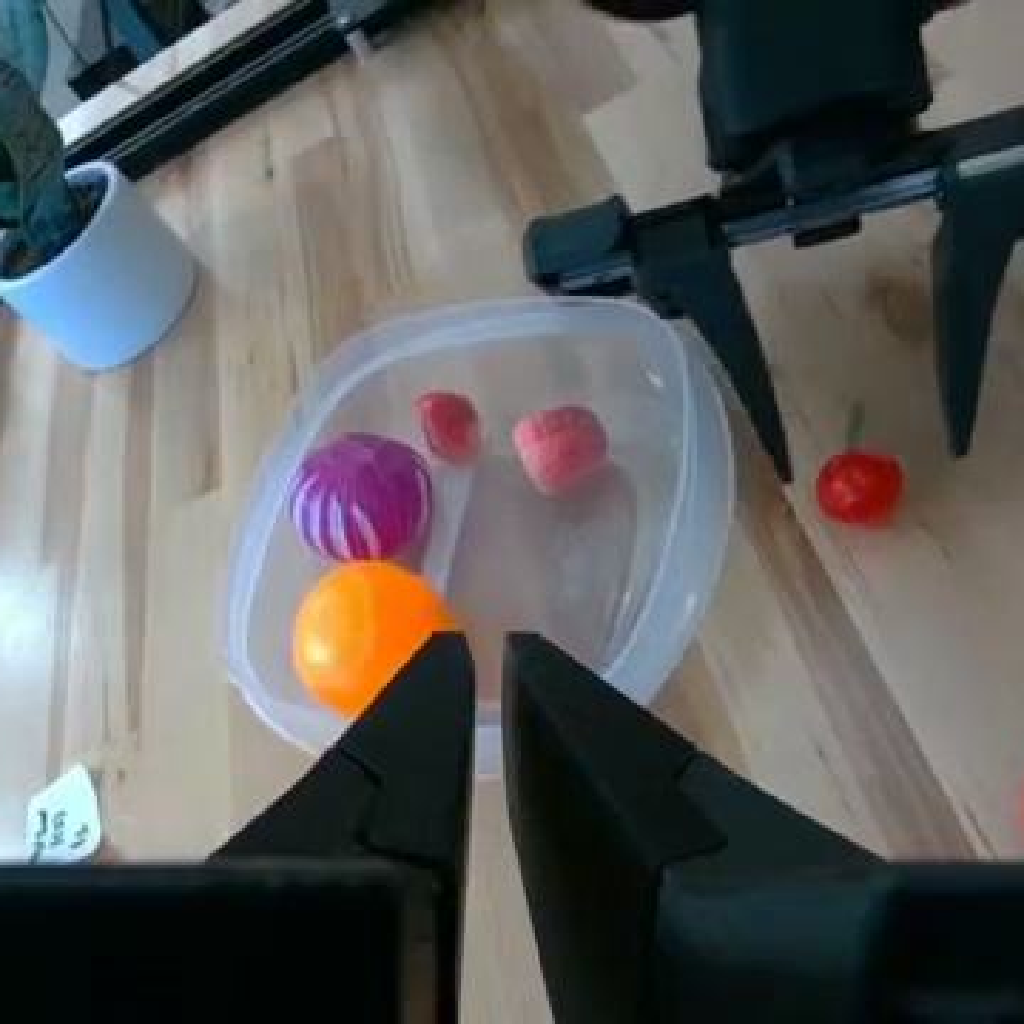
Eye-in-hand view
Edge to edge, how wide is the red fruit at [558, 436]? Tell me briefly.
The red fruit at [558, 436]: about 2.9 cm.
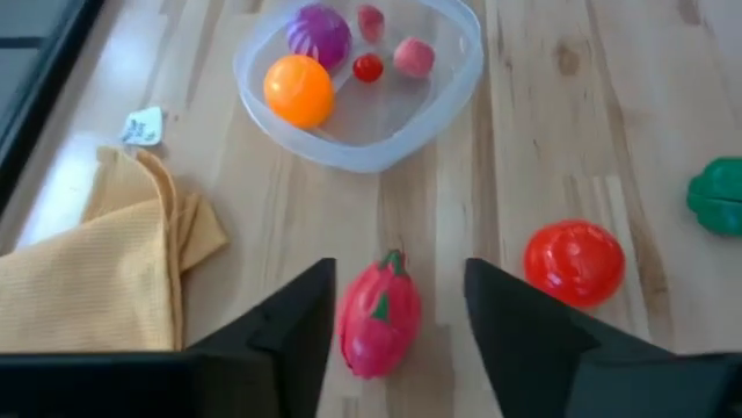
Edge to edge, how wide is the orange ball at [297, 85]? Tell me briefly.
The orange ball at [297, 85]: about 5.5 cm.
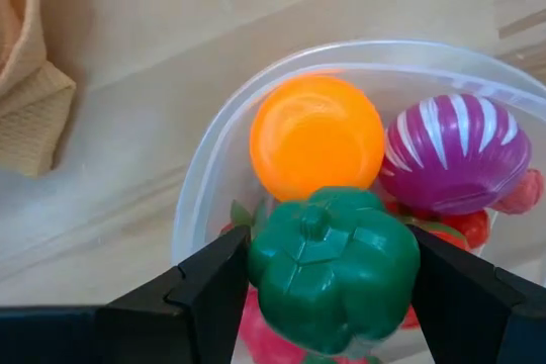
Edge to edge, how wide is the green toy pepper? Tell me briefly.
The green toy pepper: about 4.4 cm.
